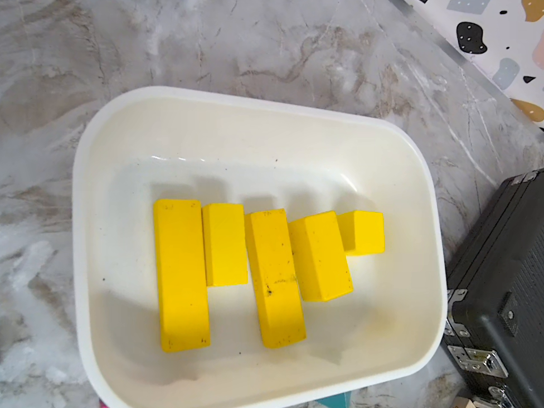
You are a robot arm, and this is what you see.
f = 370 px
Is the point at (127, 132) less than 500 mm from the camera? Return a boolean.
True
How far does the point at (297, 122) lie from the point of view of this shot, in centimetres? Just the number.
24.3
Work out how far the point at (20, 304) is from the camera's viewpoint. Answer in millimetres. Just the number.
196
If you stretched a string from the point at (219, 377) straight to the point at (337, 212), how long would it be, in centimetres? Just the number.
15.3
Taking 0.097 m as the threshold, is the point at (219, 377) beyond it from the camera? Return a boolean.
True
